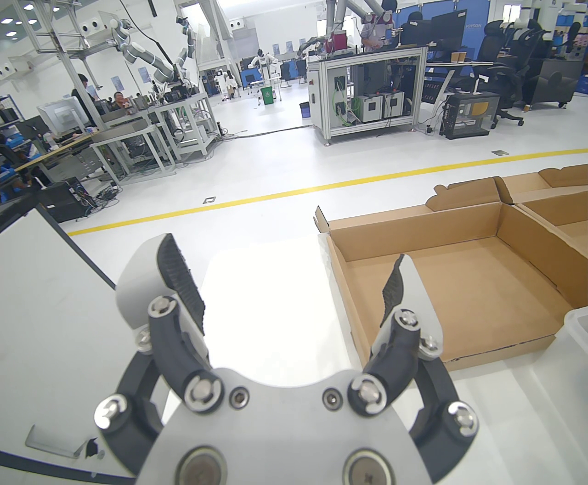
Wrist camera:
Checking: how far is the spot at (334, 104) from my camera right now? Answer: Approx. 2.678 m
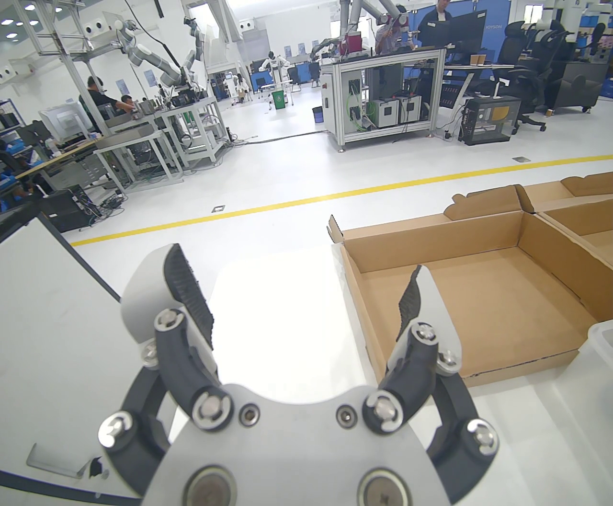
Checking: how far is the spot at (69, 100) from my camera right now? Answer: Approx. 3.262 m
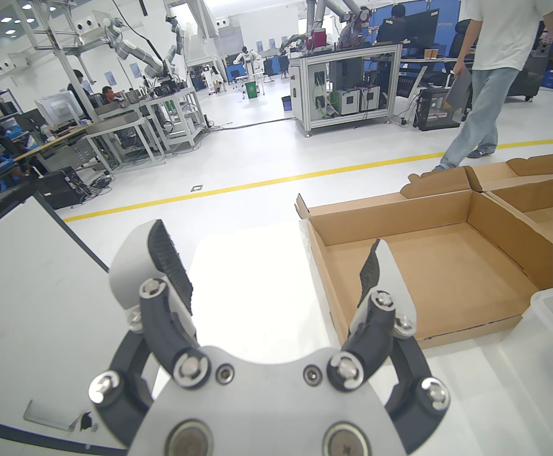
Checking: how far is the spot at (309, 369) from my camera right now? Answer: Approx. 0.061 m
